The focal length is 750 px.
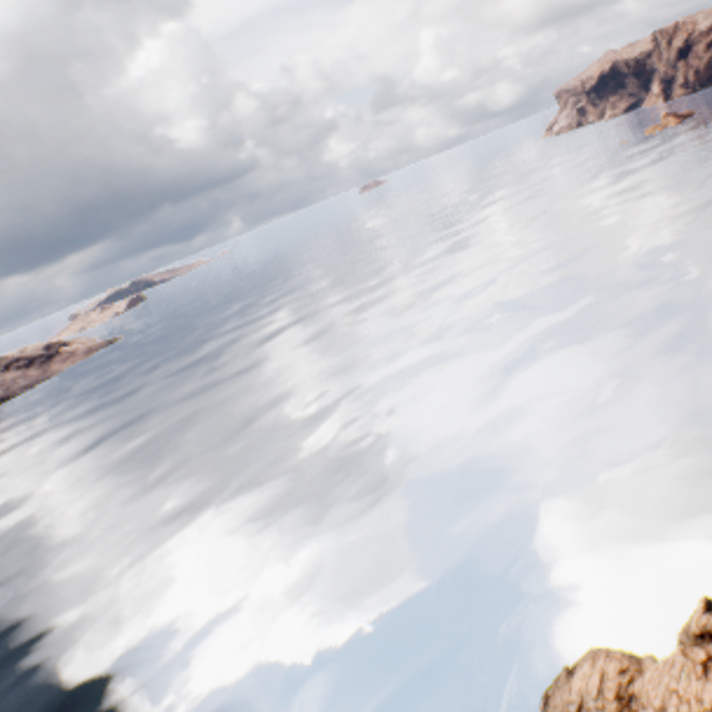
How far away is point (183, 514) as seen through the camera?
40904 millimetres

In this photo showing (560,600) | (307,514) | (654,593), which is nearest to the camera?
(654,593)

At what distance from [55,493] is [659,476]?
147 feet

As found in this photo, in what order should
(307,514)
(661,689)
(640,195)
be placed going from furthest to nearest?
(640,195), (307,514), (661,689)

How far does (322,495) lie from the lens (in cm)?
3487

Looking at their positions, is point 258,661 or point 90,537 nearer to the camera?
point 258,661

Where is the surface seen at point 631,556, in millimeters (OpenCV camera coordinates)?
(7590, 5349, 20755)

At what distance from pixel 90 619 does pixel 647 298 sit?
2947 cm

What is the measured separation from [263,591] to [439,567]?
7385 mm

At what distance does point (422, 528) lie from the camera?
27907 mm

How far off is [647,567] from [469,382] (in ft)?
65.7

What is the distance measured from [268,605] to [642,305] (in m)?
23.2

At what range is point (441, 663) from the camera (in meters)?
20.9

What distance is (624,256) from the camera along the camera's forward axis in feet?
159

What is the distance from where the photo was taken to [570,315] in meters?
42.3

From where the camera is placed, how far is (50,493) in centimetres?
5758

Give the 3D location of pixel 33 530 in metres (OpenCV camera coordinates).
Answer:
(-18.42, 9.62, 50.53)

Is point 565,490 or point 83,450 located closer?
point 565,490

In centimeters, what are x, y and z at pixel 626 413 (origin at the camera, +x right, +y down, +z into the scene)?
(1042, 214, 2826)

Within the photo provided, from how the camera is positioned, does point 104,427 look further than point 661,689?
Yes

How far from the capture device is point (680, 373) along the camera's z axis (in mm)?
29084

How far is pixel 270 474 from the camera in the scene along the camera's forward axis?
4047cm

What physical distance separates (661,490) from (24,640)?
1048 inches
